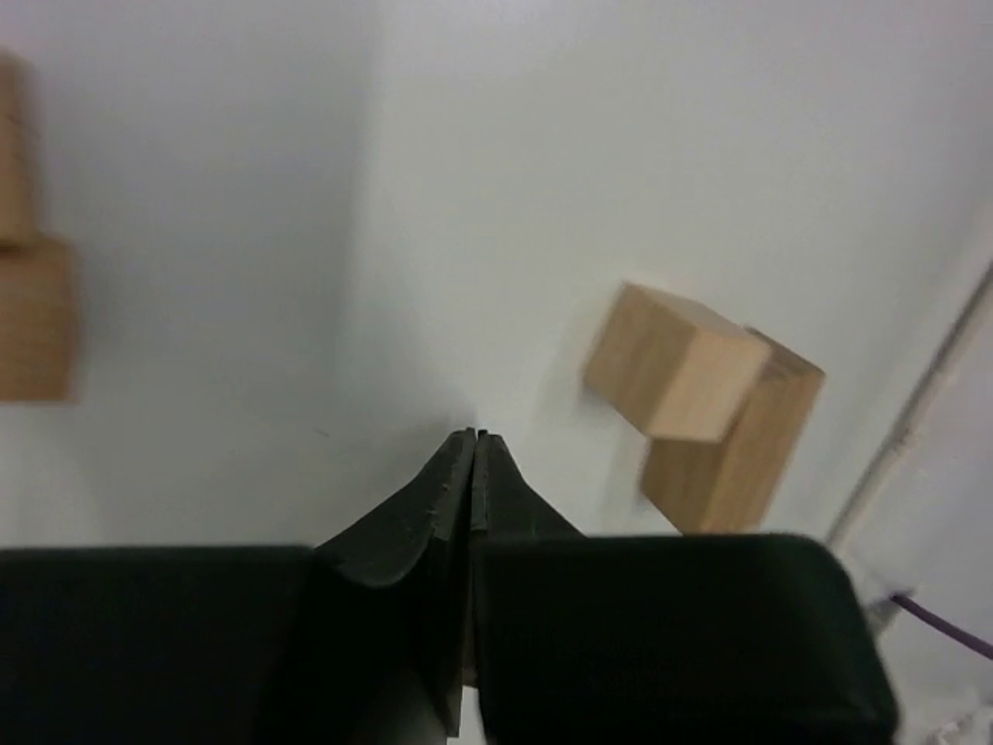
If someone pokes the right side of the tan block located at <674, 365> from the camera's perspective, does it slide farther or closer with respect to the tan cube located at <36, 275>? closer
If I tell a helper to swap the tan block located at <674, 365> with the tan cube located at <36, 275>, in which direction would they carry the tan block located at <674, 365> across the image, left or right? left
